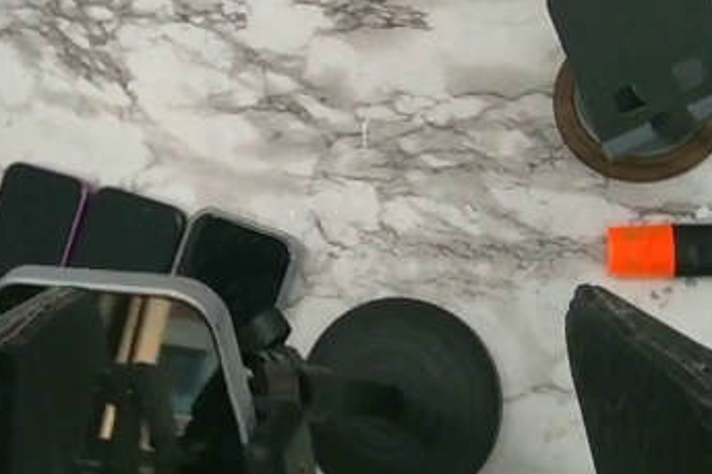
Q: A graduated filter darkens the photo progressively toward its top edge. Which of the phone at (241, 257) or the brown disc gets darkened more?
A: the brown disc
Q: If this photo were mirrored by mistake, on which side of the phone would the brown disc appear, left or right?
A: left
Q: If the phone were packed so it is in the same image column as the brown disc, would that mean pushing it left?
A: no
